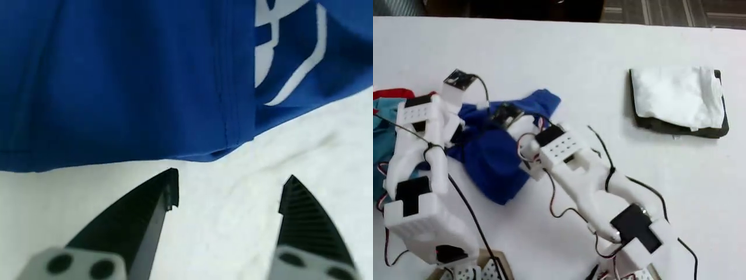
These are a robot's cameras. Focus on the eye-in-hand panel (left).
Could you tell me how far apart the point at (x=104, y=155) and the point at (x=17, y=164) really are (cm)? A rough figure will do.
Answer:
5
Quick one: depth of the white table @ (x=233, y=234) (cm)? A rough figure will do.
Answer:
18
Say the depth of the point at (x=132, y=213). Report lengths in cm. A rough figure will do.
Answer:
10
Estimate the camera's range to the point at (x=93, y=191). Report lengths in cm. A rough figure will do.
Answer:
16
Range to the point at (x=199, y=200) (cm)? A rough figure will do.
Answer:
17
